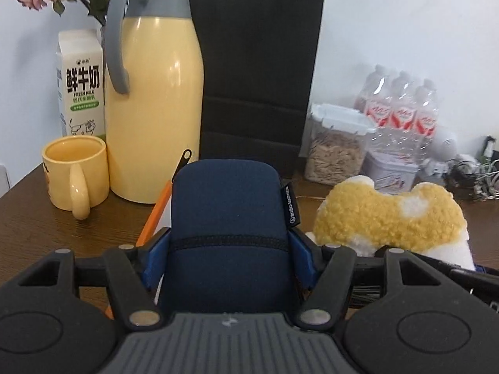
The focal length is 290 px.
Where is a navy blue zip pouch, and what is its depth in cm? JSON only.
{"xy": [228, 208], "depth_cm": 13.6}
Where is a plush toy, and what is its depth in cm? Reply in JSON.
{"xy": [388, 212], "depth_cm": 14.1}
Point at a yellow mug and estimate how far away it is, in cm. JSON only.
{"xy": [73, 173], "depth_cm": 31.5}
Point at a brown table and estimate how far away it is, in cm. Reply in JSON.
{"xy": [18, 212], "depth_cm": 32.7}
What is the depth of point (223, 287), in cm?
11.2
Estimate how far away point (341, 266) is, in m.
0.084
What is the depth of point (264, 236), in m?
0.127
